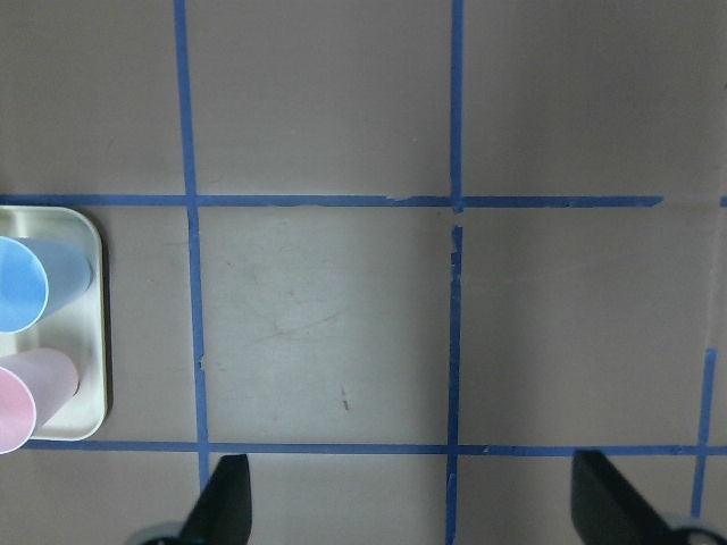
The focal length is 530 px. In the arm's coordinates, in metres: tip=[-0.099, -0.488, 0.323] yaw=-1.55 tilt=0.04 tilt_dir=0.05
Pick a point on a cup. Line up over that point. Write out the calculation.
Cup: at (43, 273)
Spot straight below the gripper: (383, 310)
Offset right in the image ≈ -0.260 m
Offset up in the image ≈ 0.047 m
Image right, in the arm's axes = (cos(yaw), sin(yaw)) = (cos(-1.55), sin(-1.55)) = (0.021, -1.000)
Image up, in the arm's axes = (-sin(yaw), cos(yaw)) = (1.000, 0.021)
Move = offset right × image right + offset up × image up = -0.260 × (0.021, -1.000) + 0.047 × (1.000, 0.021) = (0.042, 0.261) m
Target = tip + move = (-0.099, -0.488) + (0.042, 0.261) = (-0.057, -0.227) m
Length of the move = √(0.042² + 0.261²) = 0.264 m
Lined up already (within 0.02 m)? 0.264 ≥ 0.02, so no
